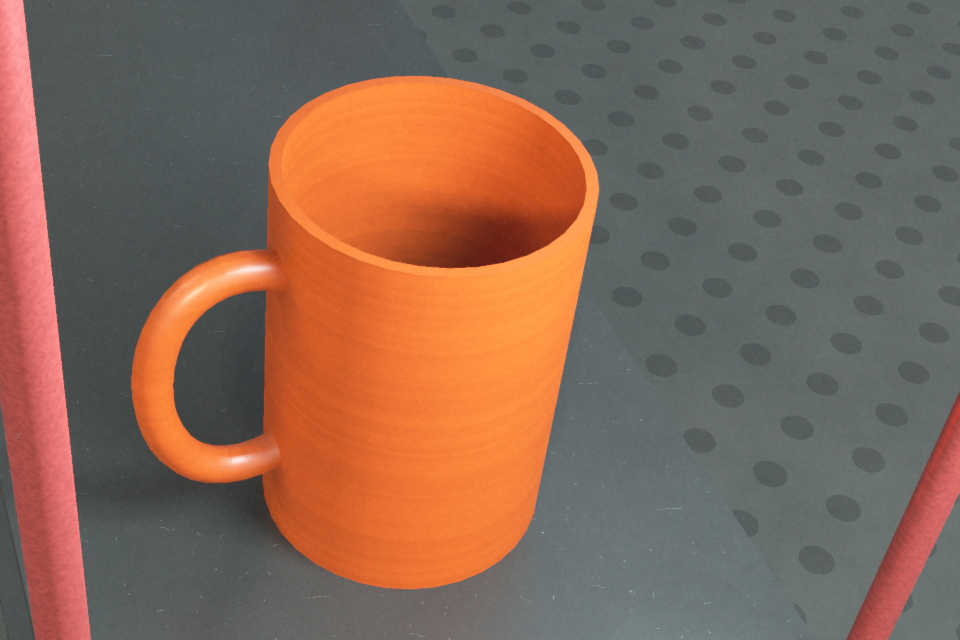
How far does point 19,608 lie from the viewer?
0.718 metres

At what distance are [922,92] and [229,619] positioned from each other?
3.017 ft

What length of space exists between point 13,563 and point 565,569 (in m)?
0.406

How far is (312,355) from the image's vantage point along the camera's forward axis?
364 mm

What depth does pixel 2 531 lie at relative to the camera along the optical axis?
0.750 meters

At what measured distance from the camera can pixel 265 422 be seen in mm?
410

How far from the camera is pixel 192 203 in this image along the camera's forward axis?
52.1 centimetres

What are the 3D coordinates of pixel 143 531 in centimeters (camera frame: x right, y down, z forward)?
(-9.2, 5.8, 41.5)

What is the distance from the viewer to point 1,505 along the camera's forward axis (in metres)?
0.762

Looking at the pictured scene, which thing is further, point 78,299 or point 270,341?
point 78,299

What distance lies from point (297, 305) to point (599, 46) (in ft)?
2.804

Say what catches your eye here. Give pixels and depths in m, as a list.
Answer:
- mug (391, 348): 0.350 m

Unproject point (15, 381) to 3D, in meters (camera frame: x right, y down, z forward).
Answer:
(-0.066, 0.009, 0.216)

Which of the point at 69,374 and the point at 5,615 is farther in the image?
the point at 5,615

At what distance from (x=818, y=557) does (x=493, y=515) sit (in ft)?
1.504

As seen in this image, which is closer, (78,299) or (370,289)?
(370,289)

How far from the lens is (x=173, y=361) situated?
361 mm

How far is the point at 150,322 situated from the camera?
1.165 ft
